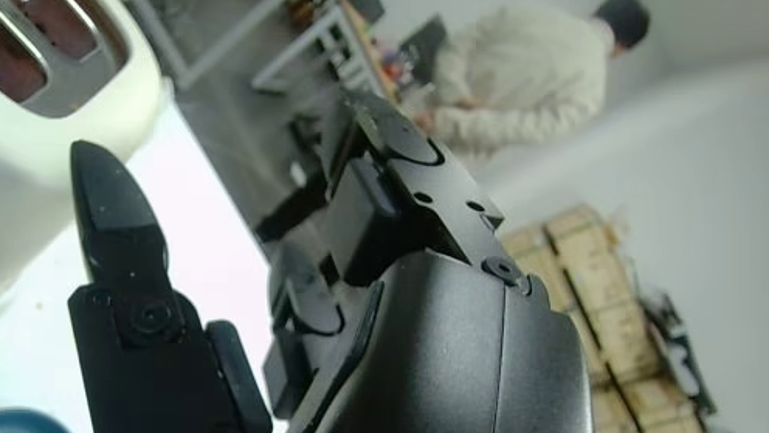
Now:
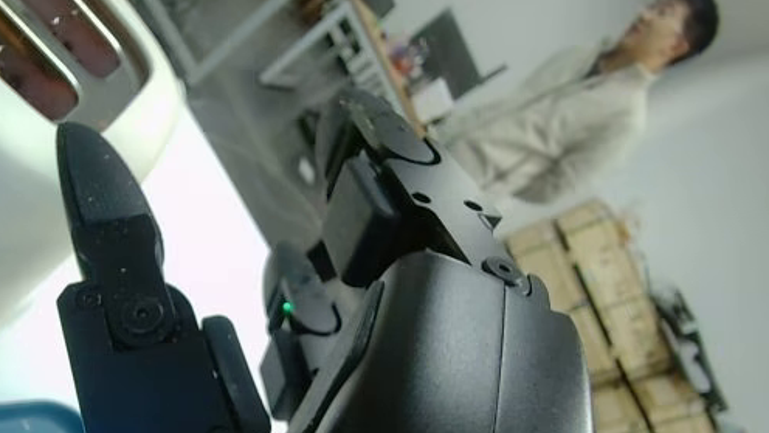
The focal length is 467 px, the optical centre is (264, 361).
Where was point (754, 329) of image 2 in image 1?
[741, 333]
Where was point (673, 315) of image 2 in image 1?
[662, 319]
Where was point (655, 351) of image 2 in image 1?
[644, 355]
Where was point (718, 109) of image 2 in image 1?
[704, 115]
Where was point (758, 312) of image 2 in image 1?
[746, 316]
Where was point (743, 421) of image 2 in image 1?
[731, 424]
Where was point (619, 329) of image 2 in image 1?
[608, 333]
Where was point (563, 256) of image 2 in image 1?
[553, 260]
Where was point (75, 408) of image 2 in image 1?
[54, 416]
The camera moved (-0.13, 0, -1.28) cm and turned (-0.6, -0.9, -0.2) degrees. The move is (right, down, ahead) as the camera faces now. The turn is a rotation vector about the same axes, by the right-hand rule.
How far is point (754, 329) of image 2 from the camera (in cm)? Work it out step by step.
Same point in image 1: (741, 333)
Lens distortion: too large to triangulate
Estimated depth: about 263.0 cm
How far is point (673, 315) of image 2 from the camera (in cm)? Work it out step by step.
Same point in image 1: (662, 319)
Lens distortion: small
Without the rotation = (662, 319) rotated by (0.6, 0.9, 0.2) degrees = (675, 315)
Disparity in x = 675 - 673 = 2 px, too small to triangulate
Estimated depth: about 266.3 cm
